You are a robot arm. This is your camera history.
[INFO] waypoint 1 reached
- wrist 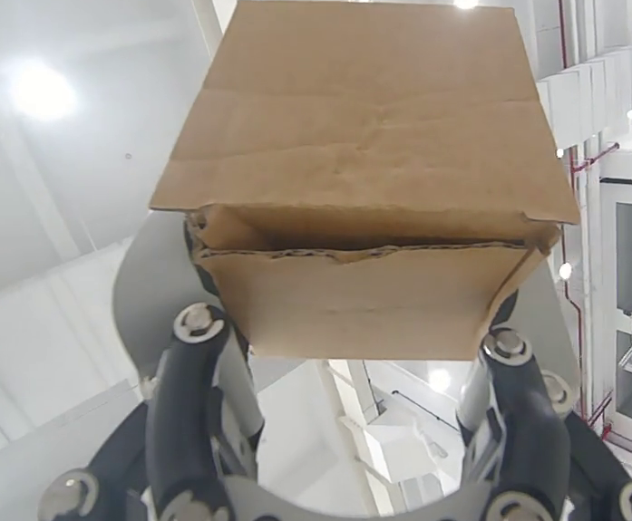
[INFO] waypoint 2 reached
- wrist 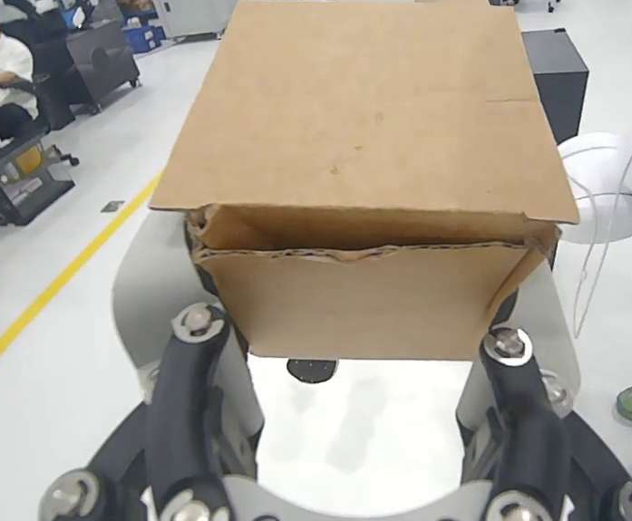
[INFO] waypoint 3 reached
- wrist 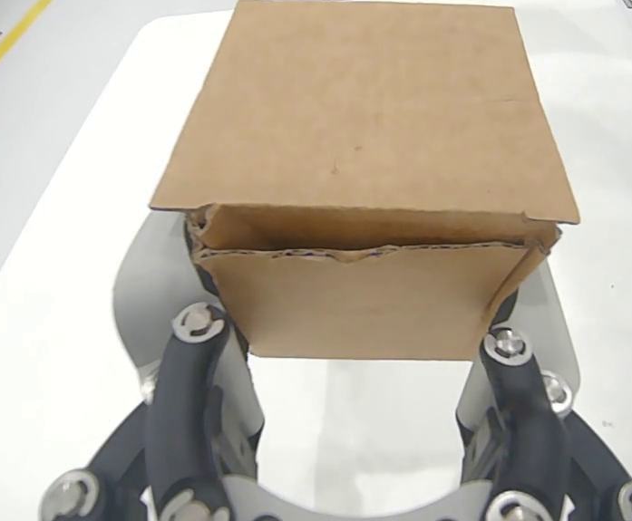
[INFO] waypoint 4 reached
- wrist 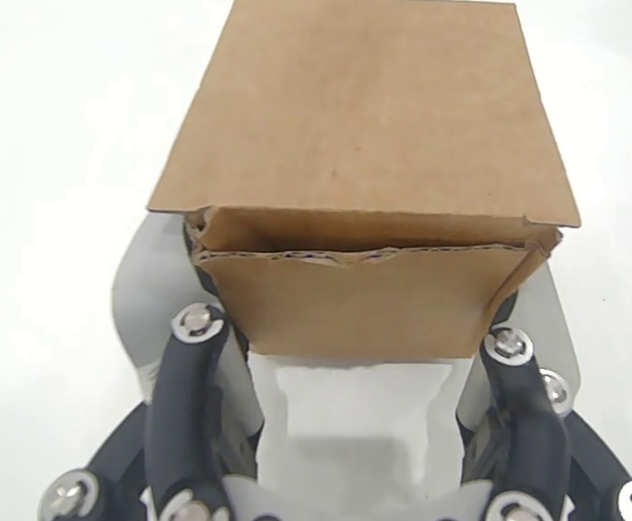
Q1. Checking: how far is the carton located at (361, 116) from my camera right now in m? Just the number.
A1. 0.09

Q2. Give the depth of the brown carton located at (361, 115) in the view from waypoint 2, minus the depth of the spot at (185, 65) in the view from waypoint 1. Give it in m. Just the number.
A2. -2.24

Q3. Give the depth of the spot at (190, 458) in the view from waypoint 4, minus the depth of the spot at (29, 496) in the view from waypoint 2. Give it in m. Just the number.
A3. -1.39

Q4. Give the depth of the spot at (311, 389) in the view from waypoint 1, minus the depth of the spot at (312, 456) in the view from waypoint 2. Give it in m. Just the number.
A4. 2.77

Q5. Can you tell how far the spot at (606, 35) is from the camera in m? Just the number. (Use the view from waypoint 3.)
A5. 0.42

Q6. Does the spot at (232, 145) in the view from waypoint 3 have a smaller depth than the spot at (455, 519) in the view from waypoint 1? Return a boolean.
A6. False

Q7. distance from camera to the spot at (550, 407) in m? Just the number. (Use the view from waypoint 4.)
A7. 0.07

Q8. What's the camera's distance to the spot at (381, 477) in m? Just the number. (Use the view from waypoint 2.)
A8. 0.61

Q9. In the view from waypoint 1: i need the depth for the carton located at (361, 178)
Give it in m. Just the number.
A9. 0.09

